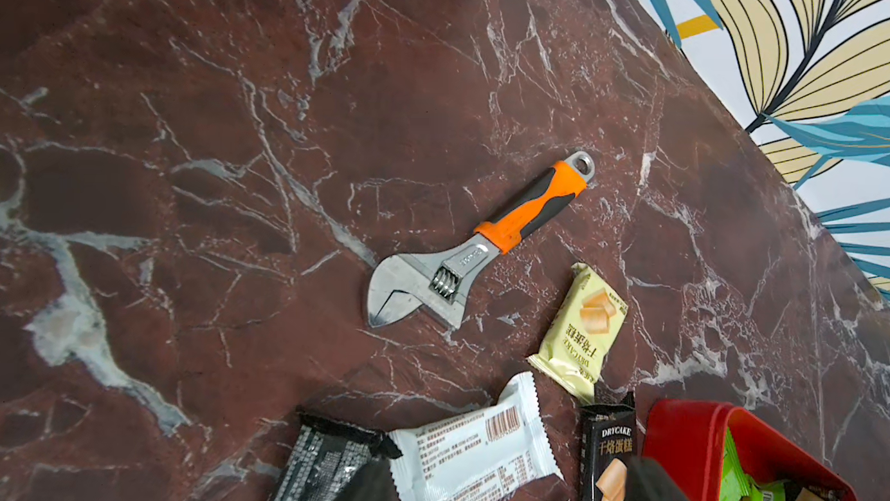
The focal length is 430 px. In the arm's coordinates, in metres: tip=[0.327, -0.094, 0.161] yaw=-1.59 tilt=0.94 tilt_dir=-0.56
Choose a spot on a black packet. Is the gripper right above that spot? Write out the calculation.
Black packet: pixel (334, 447)
Going straight down, the gripper lands at: (340, 423)
Error right in the image: about -0.003 m
Error up in the image: about -0.009 m
Image right, in the arm's axes = (cos(yaw), sin(yaw)) = (cos(-1.59), sin(-1.59)) = (-0.019, -1.000)
Image up, in the arm's axes = (-sin(yaw), cos(yaw)) = (1.000, -0.019)
Move = error right * image right + error up * image up = -0.003 * (-0.019, -1.000) + (-0.009) * (1.000, -0.019) = (-0.009, 0.003) m
New position = tip + move = (0.327, -0.094) + (-0.009, 0.003) = (0.318, -0.091) m
Distance to move = sqrt((-0.009)^2 + 0.003^2) = 0.009 m
Lined up (within 0.02 m)? 0.009 < 0.02, so yes
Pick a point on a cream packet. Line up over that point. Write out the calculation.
Cream packet: pixel (587, 324)
Going straight down, the gripper lands at: (340, 423)
Error right in the image: about 0.154 m
Error up in the image: about 0.050 m
Image right, in the arm's axes = (cos(yaw), sin(yaw)) = (cos(-1.59), sin(-1.59)) = (-0.019, -1.000)
Image up, in the arm's axes = (-sin(yaw), cos(yaw)) = (1.000, -0.019)
Move = error right * image right + error up * image up = 0.154 * (-0.019, -1.000) + 0.050 * (1.000, -0.019) = (0.047, -0.155) m
New position = tip + move = (0.327, -0.094) + (0.047, -0.155) = (0.374, -0.249) m
Distance to move = sqrt(0.047^2 + (-0.155)^2) = 0.162 m
Lined up already (within 0.02 m)? 0.162 >= 0.02, so no
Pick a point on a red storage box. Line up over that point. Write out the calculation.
Red storage box: pixel (685, 429)
Going straight down, the gripper lands at: (340, 423)
Error right in the image: about 0.221 m
Error up in the image: about -0.014 m
Image right, in the arm's axes = (cos(yaw), sin(yaw)) = (cos(-1.59), sin(-1.59)) = (-0.019, -1.000)
Image up, in the arm's axes = (-sin(yaw), cos(yaw)) = (1.000, -0.019)
Move = error right * image right + error up * image up = 0.221 * (-0.019, -1.000) + (-0.014) * (1.000, -0.019) = (-0.018, -0.221) m
New position = tip + move = (0.327, -0.094) + (-0.018, -0.221) = (0.309, -0.315) m
Distance to move = sqrt((-0.018)^2 + (-0.221)^2) = 0.222 m
Lined up already (within 0.02 m)? 0.222 >= 0.02, so no
